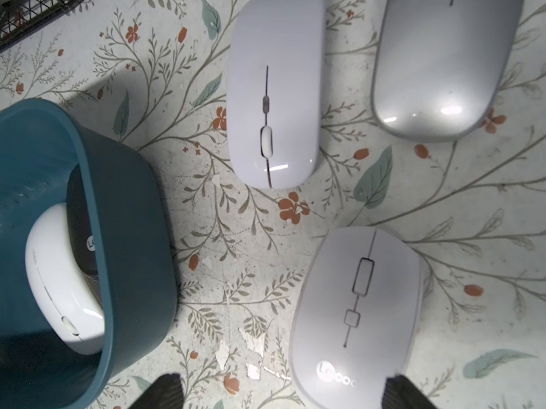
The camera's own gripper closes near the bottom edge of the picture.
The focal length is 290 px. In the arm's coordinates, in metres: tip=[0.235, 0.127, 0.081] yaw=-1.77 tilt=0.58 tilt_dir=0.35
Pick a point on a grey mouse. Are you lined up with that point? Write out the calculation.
Grey mouse: at (451, 19)
Spot straight below the gripper: (320, 339)
Offset right in the image ≈ 0.060 m
Offset up in the image ≈ 0.140 m
Image right, in the arm's axes = (cos(yaw), sin(yaw)) = (cos(-1.77), sin(-1.77)) = (-0.198, -0.980)
Image up, in the arm's axes = (-sin(yaw), cos(yaw)) = (0.980, -0.198)
Move = offset right * image right + offset up * image up = 0.060 * (-0.198, -0.980) + 0.140 * (0.980, -0.198) = (0.125, -0.087) m
Target = tip + move = (0.235, 0.127) + (0.125, -0.087) = (0.360, 0.040) m
Distance to move = sqrt(0.125^2 + (-0.087)^2) = 0.152 m
Lined up (within 0.02 m)? 0.152 >= 0.02, so no
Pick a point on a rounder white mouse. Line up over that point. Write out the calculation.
Rounder white mouse: at (66, 302)
Spot straight below the gripper: (320, 339)
Offset right in the image ≈ -0.178 m
Offset up in the image ≈ 0.005 m
Image right, in the arm's axes = (cos(yaw), sin(yaw)) = (cos(-1.77), sin(-1.77)) = (-0.198, -0.980)
Image up, in the arm's axes = (-sin(yaw), cos(yaw)) = (0.980, -0.198)
Move = offset right * image right + offset up * image up = -0.178 * (-0.198, -0.980) + 0.005 * (0.980, -0.198) = (0.040, 0.173) m
Target = tip + move = (0.235, 0.127) + (0.040, 0.173) = (0.275, 0.300) m
Distance to move = sqrt(0.040^2 + 0.173^2) = 0.178 m
Lined up before moving (within 0.02 m)? 0.178 >= 0.02, so no
